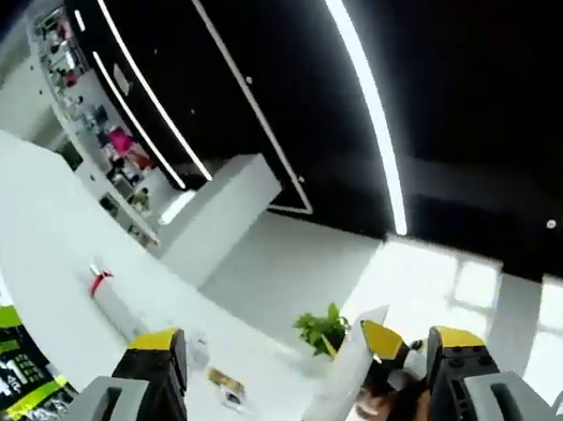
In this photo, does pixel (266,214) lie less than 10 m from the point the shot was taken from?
yes

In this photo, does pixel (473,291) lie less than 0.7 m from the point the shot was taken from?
no

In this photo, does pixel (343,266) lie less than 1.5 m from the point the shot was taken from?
no

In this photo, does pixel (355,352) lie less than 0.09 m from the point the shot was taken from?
no

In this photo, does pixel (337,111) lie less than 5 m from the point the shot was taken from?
yes

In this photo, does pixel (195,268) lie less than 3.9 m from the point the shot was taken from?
yes

